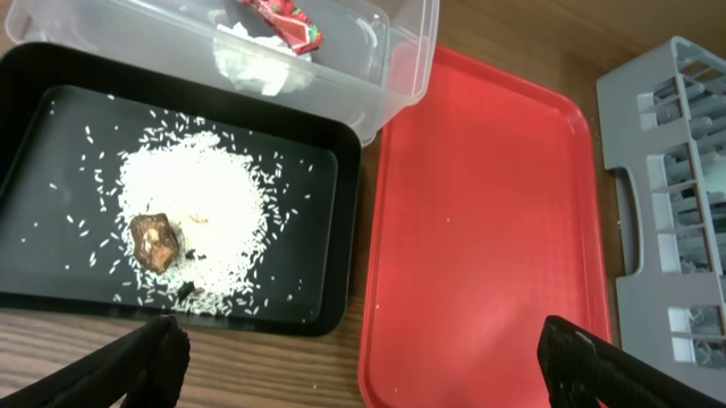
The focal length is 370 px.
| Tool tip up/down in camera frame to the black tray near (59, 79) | up |
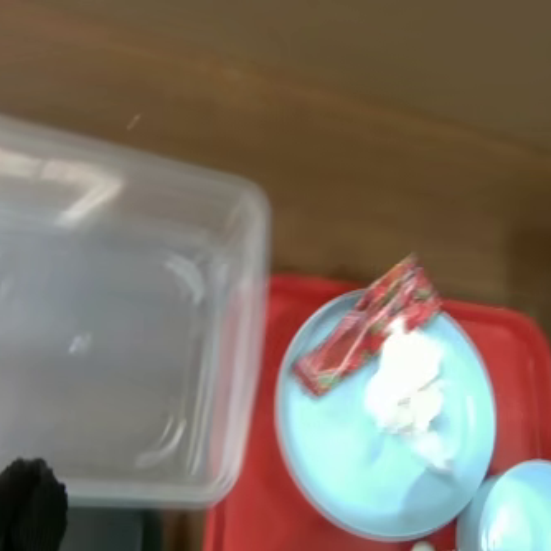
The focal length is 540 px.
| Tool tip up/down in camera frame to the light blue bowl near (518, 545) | down |
